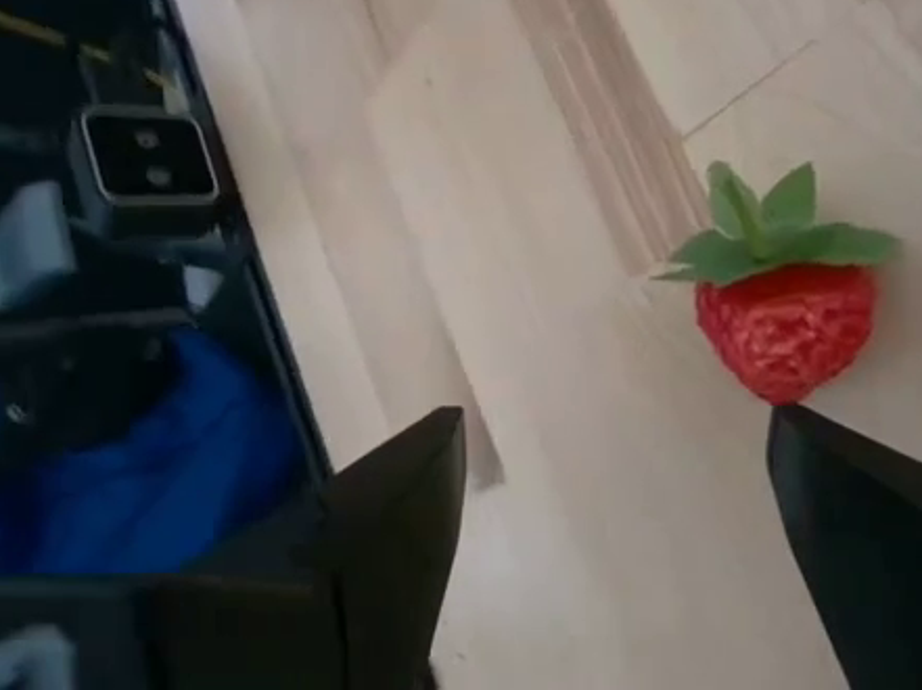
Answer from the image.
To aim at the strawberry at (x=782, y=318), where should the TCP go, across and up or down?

2.7 centimeters right and 1.7 centimeters up to line up with the strawberry at (x=782, y=318).

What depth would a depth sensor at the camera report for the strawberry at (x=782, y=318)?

The depth is 11.0 centimeters.

